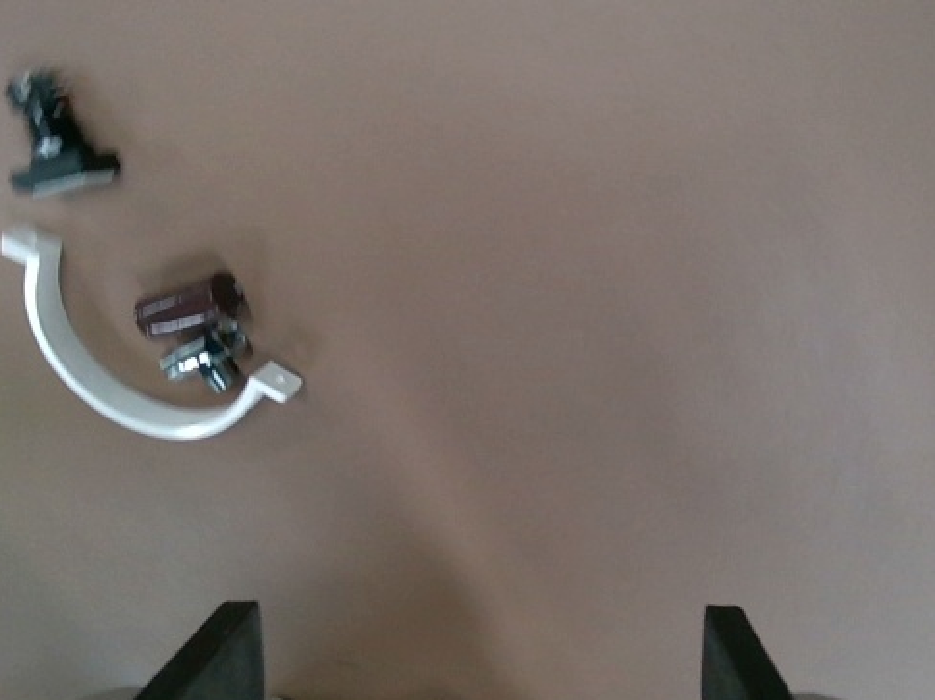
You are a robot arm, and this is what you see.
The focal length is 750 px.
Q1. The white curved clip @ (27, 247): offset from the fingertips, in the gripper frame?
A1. left: 300 millimeters, then up: 107 millimeters, then forward: 304 millimeters

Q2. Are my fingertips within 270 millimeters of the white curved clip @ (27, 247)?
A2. no

